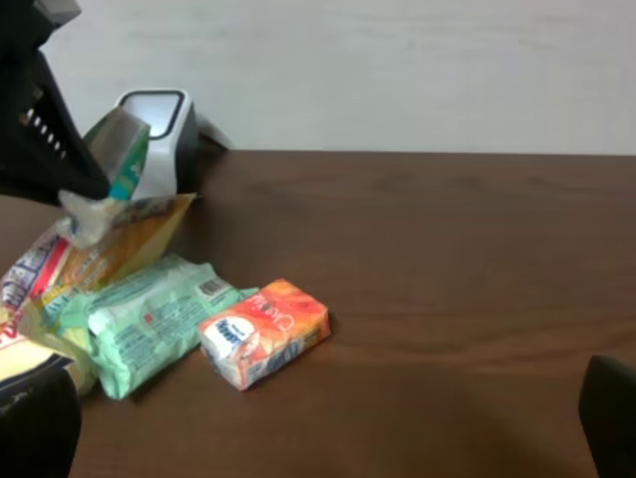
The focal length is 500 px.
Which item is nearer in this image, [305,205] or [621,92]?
[305,205]

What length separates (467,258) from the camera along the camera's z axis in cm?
40.7

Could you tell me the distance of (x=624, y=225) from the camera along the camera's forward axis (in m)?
0.441

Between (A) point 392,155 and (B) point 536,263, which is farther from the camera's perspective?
(A) point 392,155

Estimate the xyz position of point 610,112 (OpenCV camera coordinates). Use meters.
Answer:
(0.334, -0.145, 0.557)

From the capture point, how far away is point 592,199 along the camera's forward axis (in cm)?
48.4

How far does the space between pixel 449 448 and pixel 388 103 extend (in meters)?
0.414

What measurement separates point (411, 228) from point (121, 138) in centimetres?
25.6

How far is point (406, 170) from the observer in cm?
55.3

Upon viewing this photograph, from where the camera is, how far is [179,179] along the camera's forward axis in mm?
505

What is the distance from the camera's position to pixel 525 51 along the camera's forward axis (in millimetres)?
534

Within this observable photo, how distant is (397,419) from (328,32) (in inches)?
16.68

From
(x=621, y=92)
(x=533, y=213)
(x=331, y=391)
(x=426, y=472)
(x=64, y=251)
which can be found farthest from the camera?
(x=621, y=92)

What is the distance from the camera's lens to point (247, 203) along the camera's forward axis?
502 mm

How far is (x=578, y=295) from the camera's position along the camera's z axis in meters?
0.363

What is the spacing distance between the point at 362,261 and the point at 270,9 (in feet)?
1.023

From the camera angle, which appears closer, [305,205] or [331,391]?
[331,391]

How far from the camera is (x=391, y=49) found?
0.546 meters

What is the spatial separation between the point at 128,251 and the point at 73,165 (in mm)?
97

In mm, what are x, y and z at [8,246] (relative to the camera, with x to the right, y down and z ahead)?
(-283, 7, 450)

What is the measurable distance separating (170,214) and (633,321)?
33.6 centimetres

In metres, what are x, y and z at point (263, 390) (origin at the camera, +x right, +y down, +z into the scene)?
(-0.033, 0.091, 0.302)

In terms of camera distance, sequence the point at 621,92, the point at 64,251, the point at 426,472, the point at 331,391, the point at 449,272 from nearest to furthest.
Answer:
the point at 426,472 → the point at 331,391 → the point at 64,251 → the point at 449,272 → the point at 621,92
